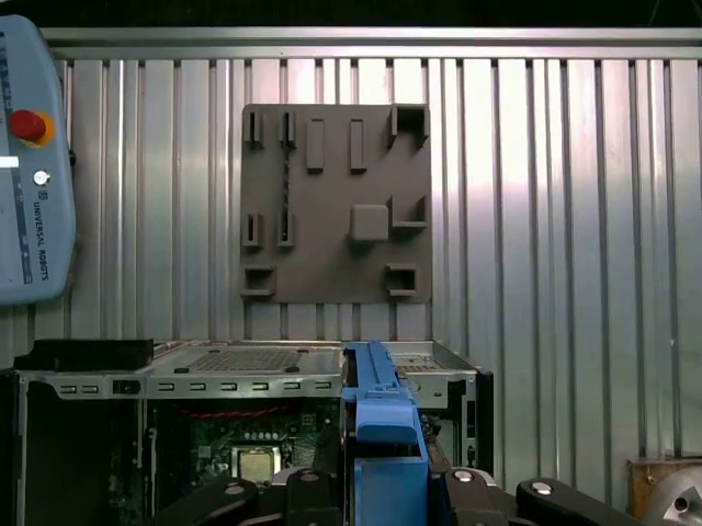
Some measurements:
Depth estimate for point (x=395, y=425), please. No need to be exact. Spell it out.
thirteen centimetres
need distance the teach pendant at (x=33, y=164) to point (x=355, y=160)
No need to be exact. Spell it out.
thirty-three centimetres
How far from point (x=125, y=445) is point (x=185, y=235)? No need to be exact. Spell it out.
twenty-three centimetres
Measure point (x=372, y=472) to point (x=623, y=18), straight line. No need to be exact. Spell it out.
one hundred sixty-eight centimetres
At what distance from the camera does the teach pendant at (x=33, y=164) appear? No need to be exact. Spell it out.
forty-four centimetres
Point (x=623, y=18) vs point (x=185, y=235): is the first one farther from the camera? True or false?
true
Not the pixel distance, the real one: how far is point (x=395, y=425) from point (x=507, y=477)? No need to be exact. Spell it out.
forty-three centimetres
